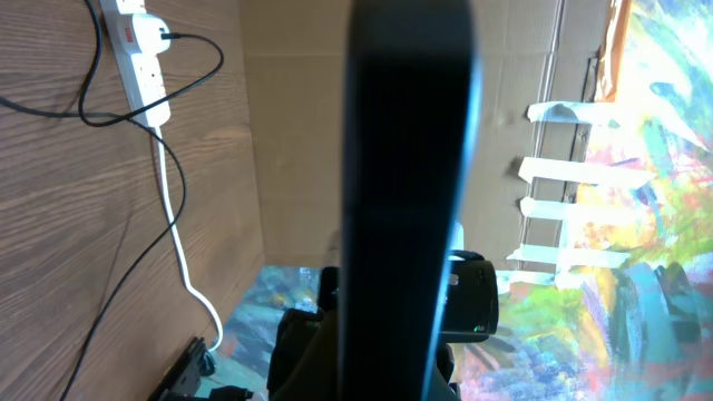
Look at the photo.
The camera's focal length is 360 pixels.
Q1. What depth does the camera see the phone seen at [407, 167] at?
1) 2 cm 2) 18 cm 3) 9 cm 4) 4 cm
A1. 4

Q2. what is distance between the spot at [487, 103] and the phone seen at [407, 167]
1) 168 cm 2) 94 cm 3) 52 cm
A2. 2

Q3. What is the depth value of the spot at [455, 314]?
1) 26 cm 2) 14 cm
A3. 1

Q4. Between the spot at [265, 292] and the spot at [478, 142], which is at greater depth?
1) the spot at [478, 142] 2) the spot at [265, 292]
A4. 2

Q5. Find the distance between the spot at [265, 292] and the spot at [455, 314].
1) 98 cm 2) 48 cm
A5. 1

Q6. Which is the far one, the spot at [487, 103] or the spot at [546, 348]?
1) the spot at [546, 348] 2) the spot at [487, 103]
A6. 1

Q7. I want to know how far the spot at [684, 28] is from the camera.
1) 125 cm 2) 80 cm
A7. 2

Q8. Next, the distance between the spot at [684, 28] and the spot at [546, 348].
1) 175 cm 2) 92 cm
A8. 2

